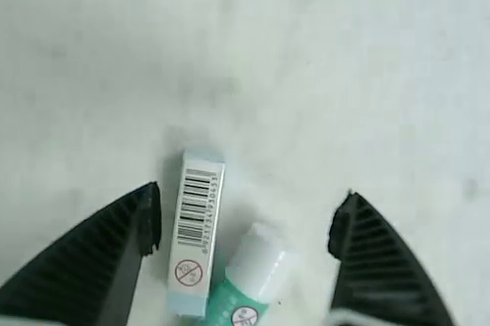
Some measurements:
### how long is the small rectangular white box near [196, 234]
about 6.2 centimetres

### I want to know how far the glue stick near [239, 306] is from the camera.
about 16.6 centimetres

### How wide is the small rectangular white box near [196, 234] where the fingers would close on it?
about 1.6 centimetres

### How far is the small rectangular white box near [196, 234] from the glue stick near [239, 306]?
about 3.1 centimetres

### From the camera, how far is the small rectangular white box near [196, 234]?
about 16.8 centimetres

